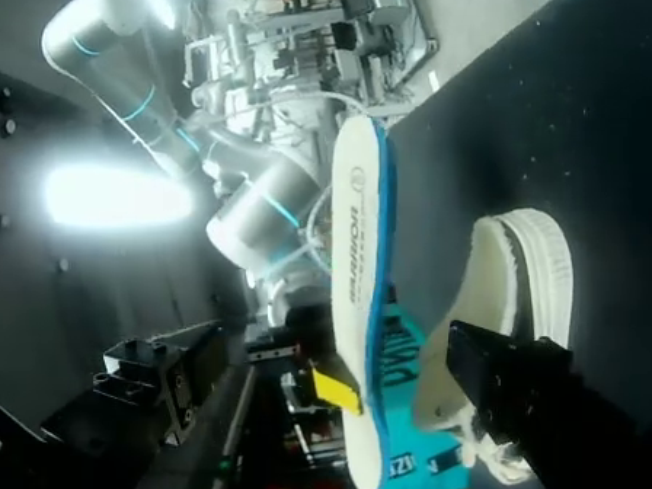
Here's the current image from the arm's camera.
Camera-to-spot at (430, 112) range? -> ~34.1 cm.
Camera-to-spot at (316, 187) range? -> ~40.1 cm.
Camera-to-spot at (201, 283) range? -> ~527.1 cm.
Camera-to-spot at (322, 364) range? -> ~19.6 cm.
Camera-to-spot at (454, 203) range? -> ~34.0 cm.
